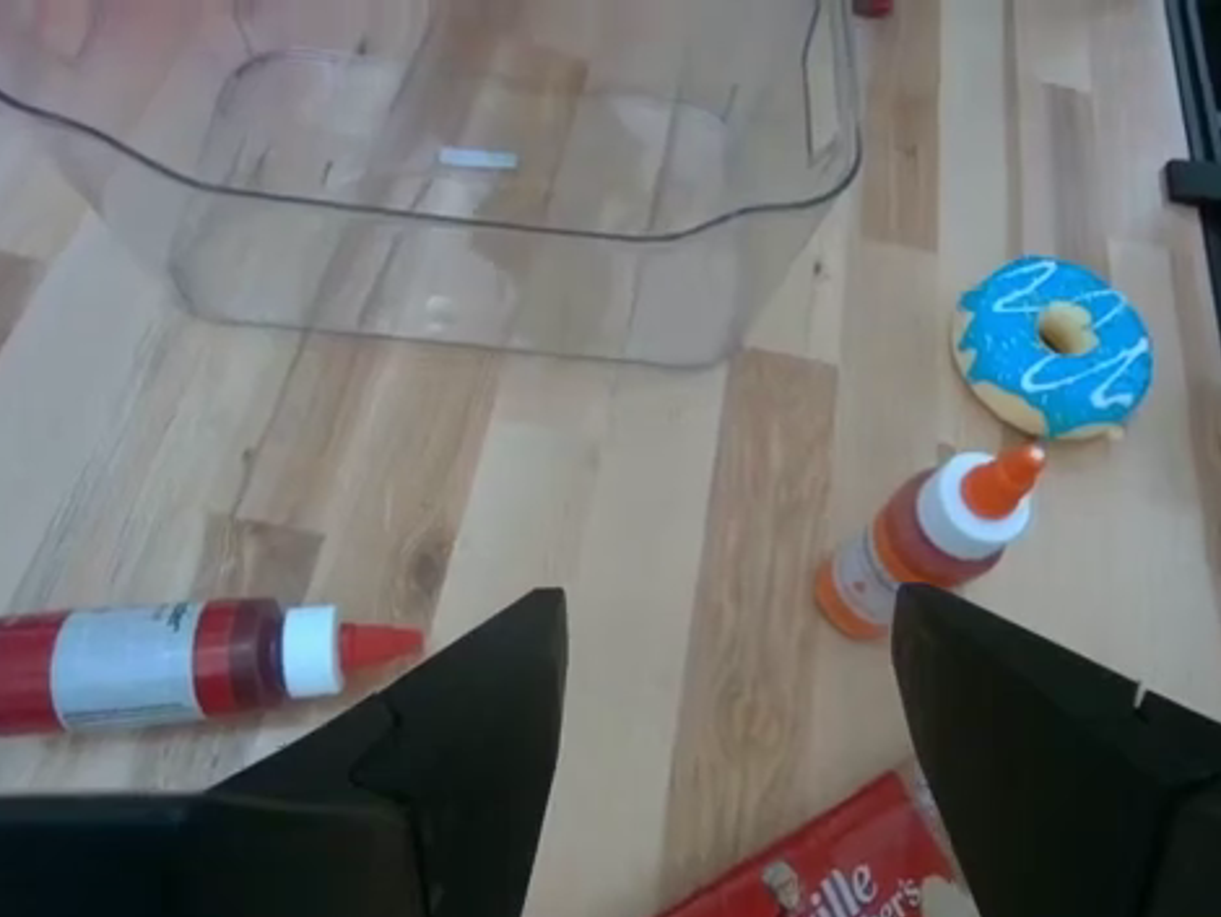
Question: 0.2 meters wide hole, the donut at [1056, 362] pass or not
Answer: yes

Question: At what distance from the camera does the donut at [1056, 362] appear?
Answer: approximately 0.339 meters

